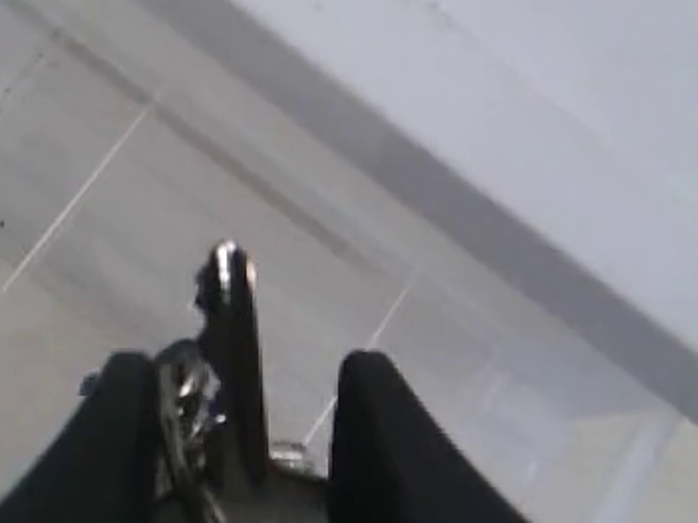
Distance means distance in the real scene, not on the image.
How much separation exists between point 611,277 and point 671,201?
0.017 m

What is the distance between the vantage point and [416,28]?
142 millimetres

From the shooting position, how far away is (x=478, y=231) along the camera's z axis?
150 mm

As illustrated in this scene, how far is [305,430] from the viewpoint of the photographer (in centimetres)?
36.6

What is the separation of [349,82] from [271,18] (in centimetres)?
1.4

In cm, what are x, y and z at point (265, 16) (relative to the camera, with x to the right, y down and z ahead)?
(-1.1, -3.4, 13.3)

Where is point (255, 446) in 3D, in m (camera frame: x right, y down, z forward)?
(-0.013, 0.024, 0.133)

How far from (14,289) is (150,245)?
5.1 cm

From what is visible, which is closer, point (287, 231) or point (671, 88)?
point (671, 88)

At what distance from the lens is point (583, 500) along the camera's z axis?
1.314ft

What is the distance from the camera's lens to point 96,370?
343 millimetres

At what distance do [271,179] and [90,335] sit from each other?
0.303ft

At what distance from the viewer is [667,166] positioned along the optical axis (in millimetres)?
162

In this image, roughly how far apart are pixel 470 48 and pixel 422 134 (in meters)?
0.016

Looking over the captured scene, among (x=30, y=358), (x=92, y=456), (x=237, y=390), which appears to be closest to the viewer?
(x=92, y=456)

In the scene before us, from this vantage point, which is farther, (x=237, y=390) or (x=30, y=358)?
(x=30, y=358)

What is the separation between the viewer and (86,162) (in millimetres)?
357

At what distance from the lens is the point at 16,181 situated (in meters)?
0.347

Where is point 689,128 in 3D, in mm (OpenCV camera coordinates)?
(55, -22, 165)

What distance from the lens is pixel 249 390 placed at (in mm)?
131

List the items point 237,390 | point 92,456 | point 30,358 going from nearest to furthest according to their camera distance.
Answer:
point 92,456, point 237,390, point 30,358

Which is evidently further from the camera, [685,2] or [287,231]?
[287,231]
